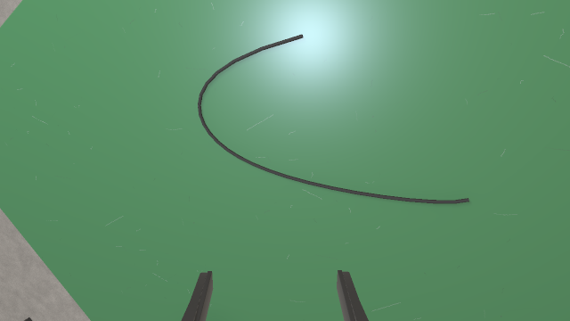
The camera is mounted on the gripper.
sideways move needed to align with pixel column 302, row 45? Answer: Approximately 0.026 m right.
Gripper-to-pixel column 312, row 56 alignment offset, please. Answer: Shift it 0.035 m right and 0.064 m up.
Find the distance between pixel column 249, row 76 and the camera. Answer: Close to 0.402 m.
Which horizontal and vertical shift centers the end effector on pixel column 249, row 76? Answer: Jog 0.025 m left and 0.044 m up.
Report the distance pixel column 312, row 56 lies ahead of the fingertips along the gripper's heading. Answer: Still 0.254 m.
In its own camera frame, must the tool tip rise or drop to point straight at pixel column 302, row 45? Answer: In the picture, up.
